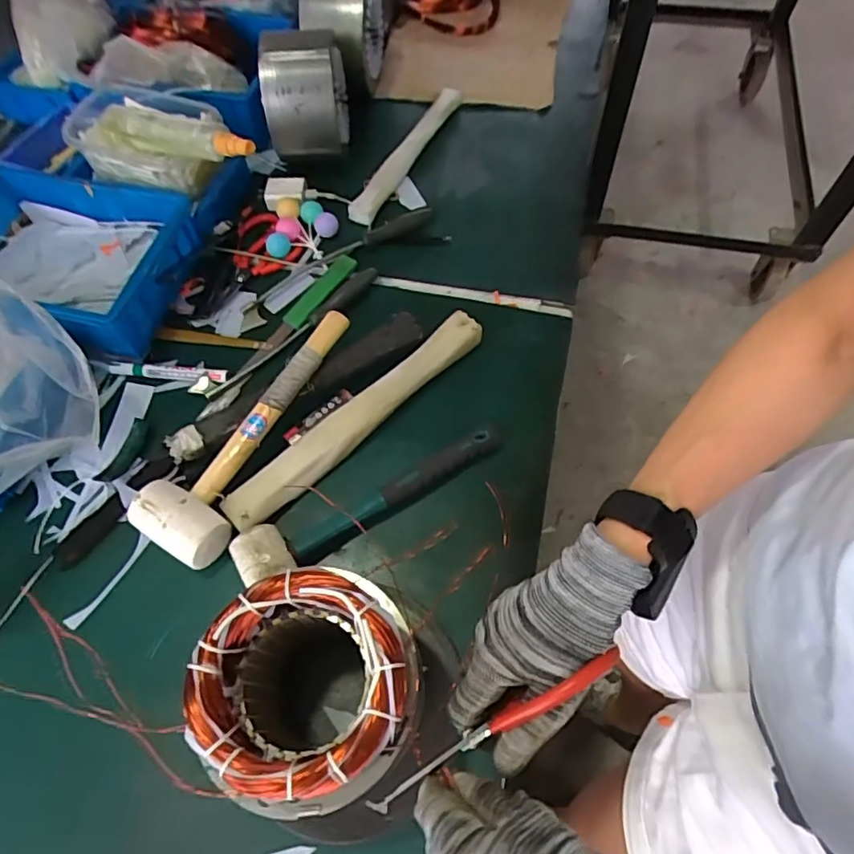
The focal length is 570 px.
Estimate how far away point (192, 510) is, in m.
0.562
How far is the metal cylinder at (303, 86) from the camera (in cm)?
73.2
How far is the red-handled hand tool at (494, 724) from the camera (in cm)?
33.2
